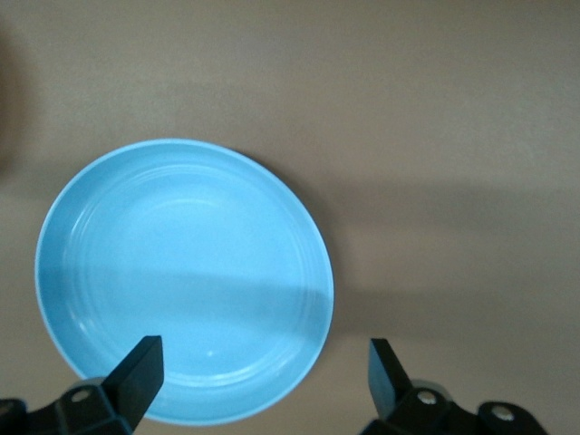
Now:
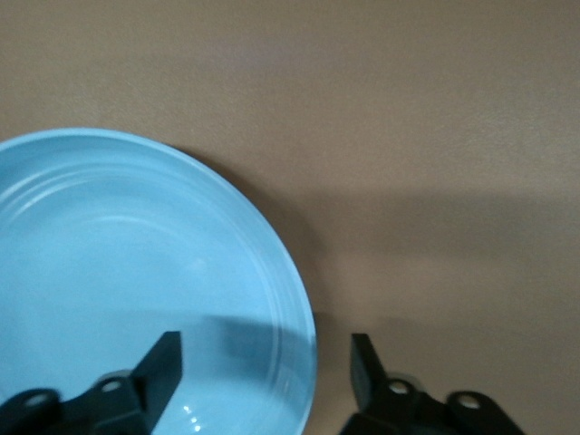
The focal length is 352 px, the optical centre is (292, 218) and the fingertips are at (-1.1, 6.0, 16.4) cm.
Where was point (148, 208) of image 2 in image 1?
[210, 193]
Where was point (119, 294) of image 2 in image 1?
[187, 259]
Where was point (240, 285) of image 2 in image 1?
[278, 251]
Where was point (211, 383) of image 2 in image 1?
[249, 330]
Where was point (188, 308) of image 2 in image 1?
[238, 270]
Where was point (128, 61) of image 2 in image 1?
[196, 86]
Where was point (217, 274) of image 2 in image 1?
[261, 243]
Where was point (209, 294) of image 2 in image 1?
[255, 259]
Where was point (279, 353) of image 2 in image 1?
[304, 303]
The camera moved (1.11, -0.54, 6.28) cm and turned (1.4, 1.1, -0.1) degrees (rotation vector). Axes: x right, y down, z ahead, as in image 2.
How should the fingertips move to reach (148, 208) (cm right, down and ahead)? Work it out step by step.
Same point in image 1: (210, 193)
Lens distortion: small
Without the rotation = (210, 193) rotated by (-1.4, -1.1, 0.1) degrees = (203, 201)
Disparity in x = 203 − 148 = 55 px
Pixels from centre = 203 − 292 = -89 px
Depth = (focal length × move right − pixels from centre × move ahead) / disparity = (352 × 1.11 − (-89) × 6.28) / 55 = (390.72 − (-558.92)) / 55 = 949.64 / 55 = 17.3 cm
Right of the camera = (x − centre x) × depth / focal length = (148 − 292) × 17.3 / 352 = -7.1 cm
Down from the camera = (y − centre y) × depth / focal length = (208 − 218) × 17.3 / 352 = -0.5 cm
Offset = (right, down, depth) − fingertips = (-7.1, -0.5, 17.3) − (-1.1, 6.0, 16.4) = (-6.0, -6.5, 0.9) cm
Between the fingers? no
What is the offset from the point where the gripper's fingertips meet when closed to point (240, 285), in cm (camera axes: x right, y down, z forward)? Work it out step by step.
Same point in image 1: (278, 251)
Lens distortion: small
Without the rotation = (278, 251) rotated by (-1.4, -1.1, 0.1) degrees = (271, 260)
Disparity in x = 271 − 240 = 31 px
Pixels from centre = 271 − 292 = -21 px
Depth = (focal length × move right − pixels from centre × move ahead) / disparity = (352 × 1.11 − (-21) × 6.28) / 31 = (390.72 − (-131.88)) / 31 = 522.6 / 31 = 16.9 cm
Right of the camera = (x − centre x) × depth / focal length = (240 − 292) × 16.9 / 352 = -2.5 cm
Down from the camera = (y − centre y) × depth / focal length = (285 − 218) × 16.9 / 352 = 3.2 cm
Offset = (right, down, depth) − fingertips = (-2.5, 3.2, 16.9) − (-1.1, 6.0, 16.4) = (-1.4, -2.8, 0.5) cm
Between the fingers? no
